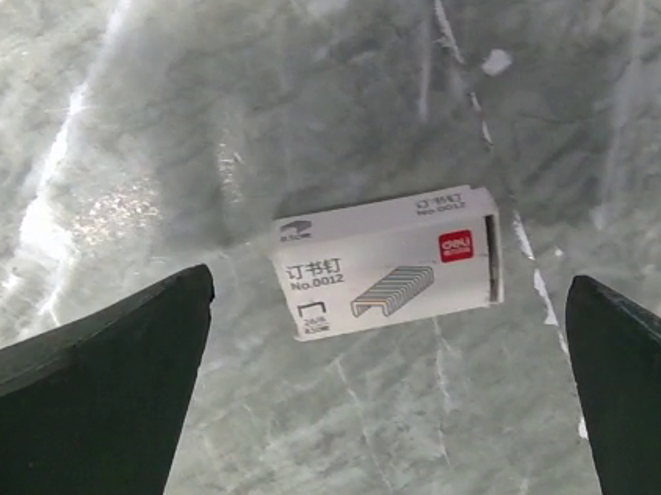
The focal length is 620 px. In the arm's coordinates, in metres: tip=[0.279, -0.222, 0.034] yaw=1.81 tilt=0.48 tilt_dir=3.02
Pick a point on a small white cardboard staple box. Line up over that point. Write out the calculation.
Small white cardboard staple box: pixel (415, 256)
Where the gripper would land: (384, 273)
Gap right in the picture: about 0.008 m
Gap up in the picture: about 0.004 m
Picture right, in the arm's axes = (cos(yaw), sin(yaw)) = (cos(1.81), sin(1.81)) = (-0.237, 0.972)
Picture up, in the arm's axes = (-sin(yaw), cos(yaw)) = (-0.972, -0.237)
Move = gap right * picture right + gap up * picture up = 0.008 * (-0.237, 0.972) + 0.004 * (-0.972, -0.237) = (-0.006, 0.007) m
Target = tip + move = (0.279, -0.222) + (-0.006, 0.007) = (0.273, -0.215) m
Distance to move = sqrt((-0.006)^2 + 0.007^2) = 0.009 m
Lined up before the move (within 0.02 m)? 0.009 < 0.02, so yes
